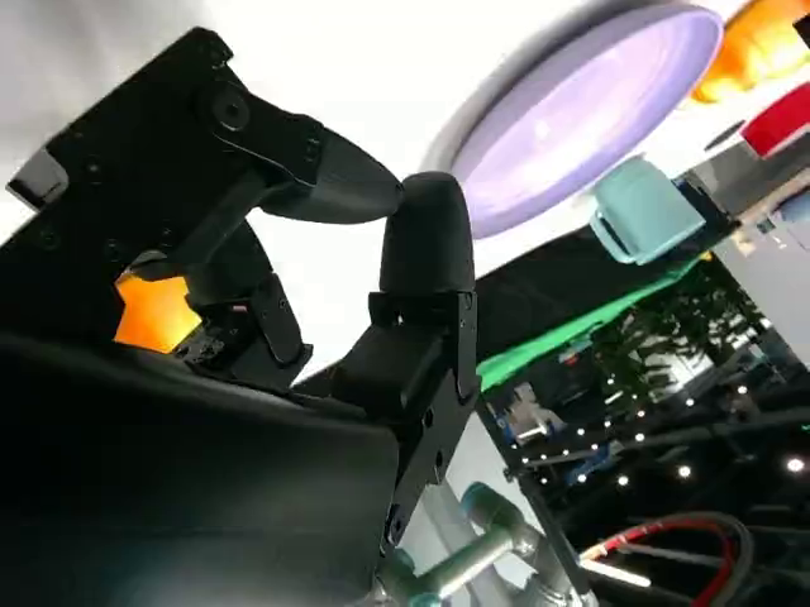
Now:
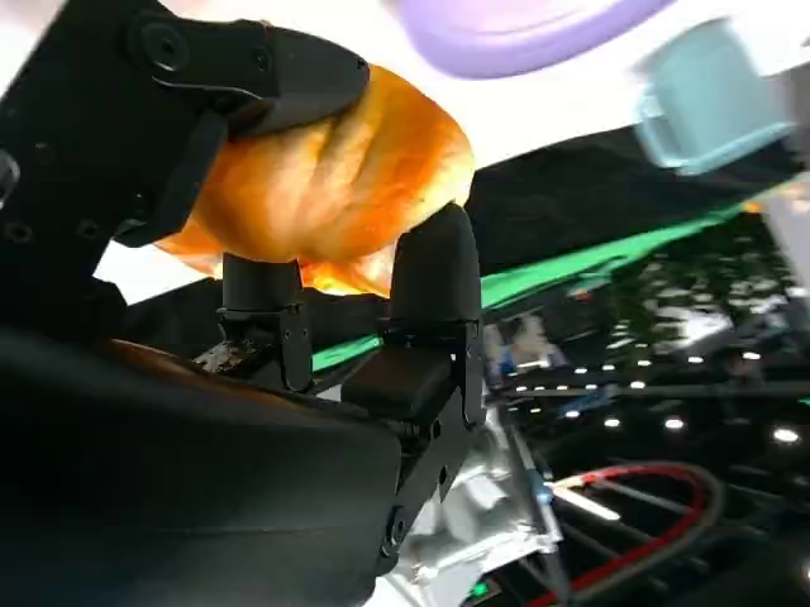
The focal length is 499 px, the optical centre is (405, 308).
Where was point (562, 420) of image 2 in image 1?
[573, 486]
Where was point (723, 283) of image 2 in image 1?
[698, 324]
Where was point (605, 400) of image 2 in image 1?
[611, 458]
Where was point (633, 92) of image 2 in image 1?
[585, 207]
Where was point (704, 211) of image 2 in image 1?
[664, 273]
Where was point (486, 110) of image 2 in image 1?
[481, 242]
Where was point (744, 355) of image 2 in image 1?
[737, 391]
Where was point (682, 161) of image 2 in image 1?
[634, 258]
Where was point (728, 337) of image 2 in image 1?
[714, 376]
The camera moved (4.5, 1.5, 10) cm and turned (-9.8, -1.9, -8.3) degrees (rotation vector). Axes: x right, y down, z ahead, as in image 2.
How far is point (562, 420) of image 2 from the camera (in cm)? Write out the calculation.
Match in image 1: (573, 486)
Lens distortion: small
With the camera's turn undone = (573, 486) rotated by (9.8, 1.9, 8.3) degrees = (562, 418)
Shift in y = 418 - 420 = -2 px, too small to triangulate
Estimated depth ≈ 490.1 cm
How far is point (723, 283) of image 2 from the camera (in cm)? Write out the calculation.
Match in image 1: (698, 324)
Lens distortion: small
With the camera's turn undone = (698, 324) rotated by (9.8, 1.9, 8.3) degrees = (722, 283)
Shift in x = 722 - 723 = -1 px, too small to triangulate
Estimated depth ≈ 385.6 cm
